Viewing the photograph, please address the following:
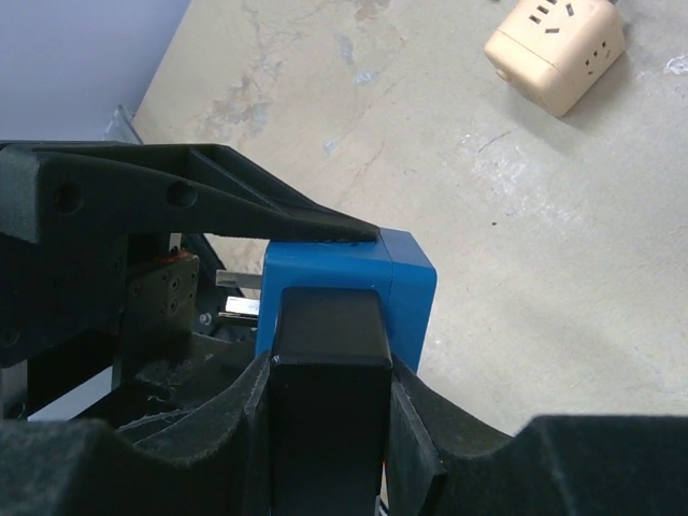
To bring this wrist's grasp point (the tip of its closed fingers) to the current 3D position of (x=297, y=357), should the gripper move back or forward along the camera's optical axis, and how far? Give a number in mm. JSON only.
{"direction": "back", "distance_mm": 37}

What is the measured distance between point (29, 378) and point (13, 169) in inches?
2.82

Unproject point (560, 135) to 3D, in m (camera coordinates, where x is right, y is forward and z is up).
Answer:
(0.150, 0.325, 0.084)

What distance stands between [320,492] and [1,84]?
0.69m

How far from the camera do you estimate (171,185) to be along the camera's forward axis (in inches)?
5.42

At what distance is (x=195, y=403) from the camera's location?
0.17 metres

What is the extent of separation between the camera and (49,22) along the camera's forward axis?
0.56 metres

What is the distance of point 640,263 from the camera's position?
0.953 feet

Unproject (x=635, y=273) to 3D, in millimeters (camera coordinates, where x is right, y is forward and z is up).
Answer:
(182, 292, -10)

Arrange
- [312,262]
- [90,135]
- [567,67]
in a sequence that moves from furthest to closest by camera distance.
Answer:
[90,135]
[567,67]
[312,262]

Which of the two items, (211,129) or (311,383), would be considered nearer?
(311,383)

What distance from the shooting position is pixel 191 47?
59.6 centimetres

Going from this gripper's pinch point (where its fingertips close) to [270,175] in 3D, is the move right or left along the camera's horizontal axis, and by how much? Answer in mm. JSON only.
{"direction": "left", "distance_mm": 26}

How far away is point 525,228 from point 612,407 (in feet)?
0.42

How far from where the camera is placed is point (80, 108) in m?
0.65

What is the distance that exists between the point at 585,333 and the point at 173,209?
275mm

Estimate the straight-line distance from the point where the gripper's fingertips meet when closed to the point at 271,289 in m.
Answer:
0.03

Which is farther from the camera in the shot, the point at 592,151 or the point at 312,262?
the point at 592,151

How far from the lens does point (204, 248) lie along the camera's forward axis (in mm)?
532

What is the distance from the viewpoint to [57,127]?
25.72 inches

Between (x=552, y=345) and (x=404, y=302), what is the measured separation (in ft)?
0.68

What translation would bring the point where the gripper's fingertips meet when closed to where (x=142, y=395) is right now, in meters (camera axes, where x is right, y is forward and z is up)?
(-0.072, 0.026, -0.024)

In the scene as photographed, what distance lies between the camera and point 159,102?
0.63 meters

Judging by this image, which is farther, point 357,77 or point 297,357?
point 357,77

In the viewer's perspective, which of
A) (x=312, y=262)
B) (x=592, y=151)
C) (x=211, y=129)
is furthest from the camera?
(x=211, y=129)

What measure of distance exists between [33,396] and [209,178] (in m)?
0.09

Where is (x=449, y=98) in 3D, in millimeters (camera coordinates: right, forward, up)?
(85, 376, 128)
